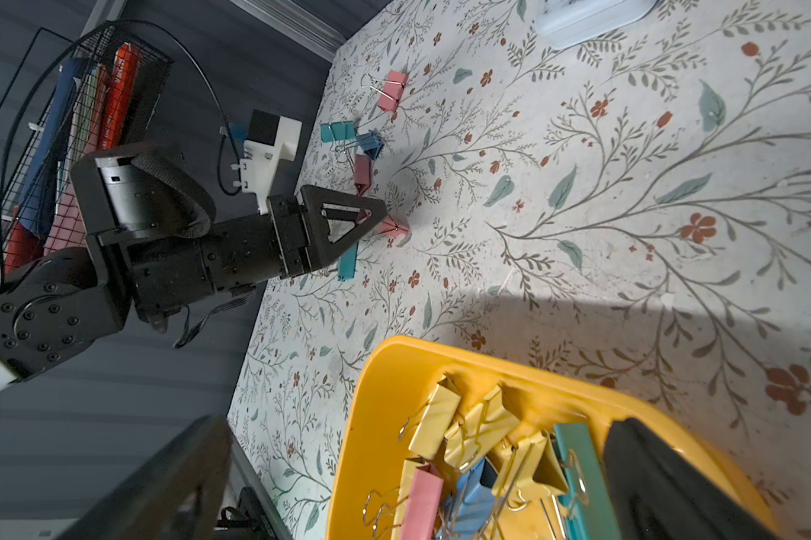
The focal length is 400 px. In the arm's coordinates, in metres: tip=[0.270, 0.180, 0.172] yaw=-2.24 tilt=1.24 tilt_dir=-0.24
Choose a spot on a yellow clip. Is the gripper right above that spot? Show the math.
Yellow clip: pixel (444, 401)
Going straight down, the gripper lands at: (698, 463)
Error right in the picture ≈ -0.149 m
Error up in the picture ≈ 0.038 m
Picture right, in the arm's axes = (cos(yaw), sin(yaw)) = (cos(-2.24), sin(-2.24)) = (-0.620, -0.784)
Picture up, in the arm's axes = (-sin(yaw), cos(yaw)) = (0.784, -0.620)
Move = error right · picture right + error up · picture up = -0.149 · (-0.620, -0.784) + 0.038 · (0.784, -0.620) = (0.122, 0.093) m
Target = tip + move = (0.270, 0.180) + (0.122, 0.093) = (0.392, 0.273) m
Distance to move = √(0.122² + 0.093²) = 0.153 m
Lined up (within 0.02 m)? 0.153 ≥ 0.02, so no
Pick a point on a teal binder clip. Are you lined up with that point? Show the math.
Teal binder clip: pixel (590, 517)
Going straight down, the gripper lands at: (698, 463)
Error right in the picture ≈ -0.048 m
Error up in the picture ≈ -0.021 m
Picture right, in the arm's axes = (cos(yaw), sin(yaw)) = (cos(-2.24), sin(-2.24)) = (-0.620, -0.784)
Picture up, in the arm's axes = (-sin(yaw), cos(yaw)) = (0.784, -0.620)
Move = error right · picture right + error up · picture up = -0.048 · (-0.620, -0.784) + (-0.021) · (0.784, -0.620) = (0.013, 0.051) m
Target = tip + move = (0.270, 0.180) + (0.013, 0.051) = (0.283, 0.231) m
Distance to move = √(0.013² + 0.051²) = 0.053 m
Lined up (within 0.02 m)? 0.053 ≥ 0.02, so no
